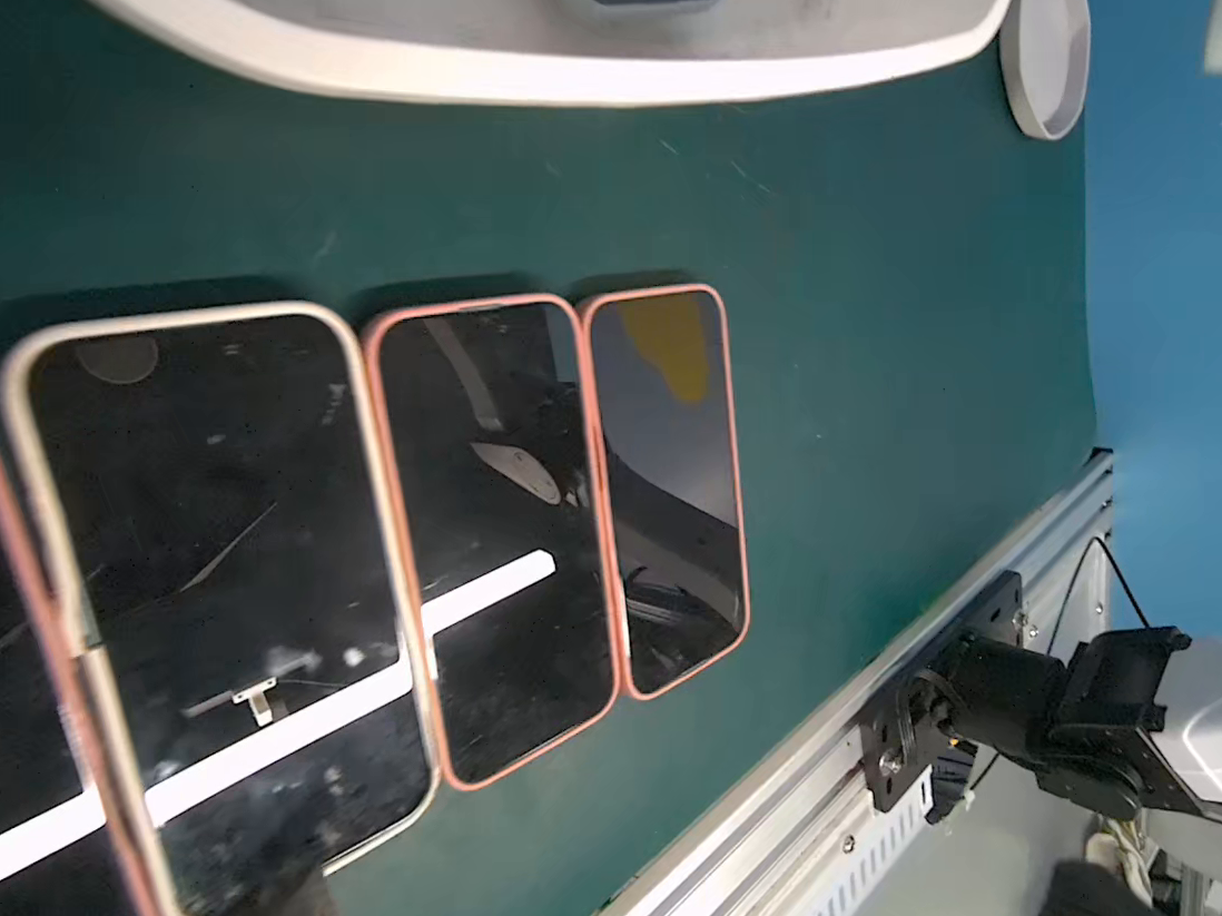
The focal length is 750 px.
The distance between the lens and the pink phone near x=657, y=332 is 288 mm.
